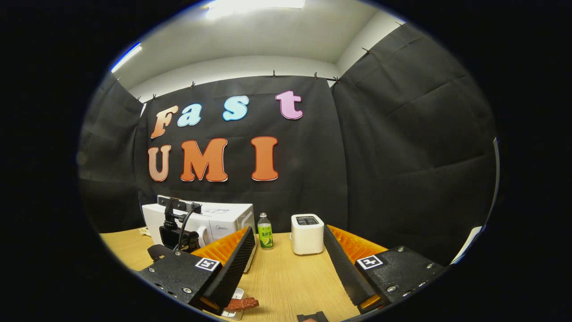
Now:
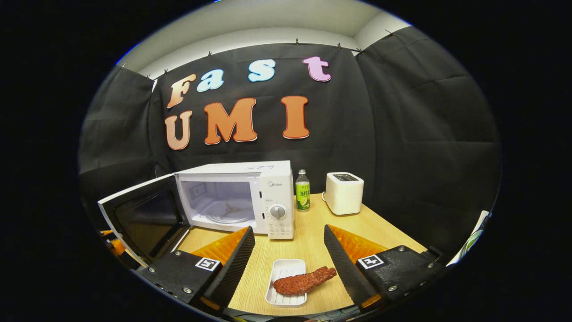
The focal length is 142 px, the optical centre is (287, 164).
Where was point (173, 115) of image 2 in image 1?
[155, 147]
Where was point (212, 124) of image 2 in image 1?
[187, 162]
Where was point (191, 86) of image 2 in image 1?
[173, 119]
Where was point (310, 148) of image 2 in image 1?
[279, 190]
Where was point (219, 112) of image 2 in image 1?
[194, 150]
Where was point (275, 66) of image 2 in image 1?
[248, 103]
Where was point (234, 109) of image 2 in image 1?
[207, 148]
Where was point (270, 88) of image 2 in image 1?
[241, 128]
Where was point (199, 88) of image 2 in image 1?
[179, 123]
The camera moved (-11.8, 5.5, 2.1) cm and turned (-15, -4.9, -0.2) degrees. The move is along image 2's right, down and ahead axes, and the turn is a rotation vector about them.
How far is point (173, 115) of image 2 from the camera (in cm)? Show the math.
In image 1: (155, 147)
Lens distortion: too large to triangulate
Depth ≈ 73.4 cm
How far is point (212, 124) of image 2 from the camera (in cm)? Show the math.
In image 1: (187, 162)
Lens distortion: too large to triangulate
Depth ≈ 78.3 cm
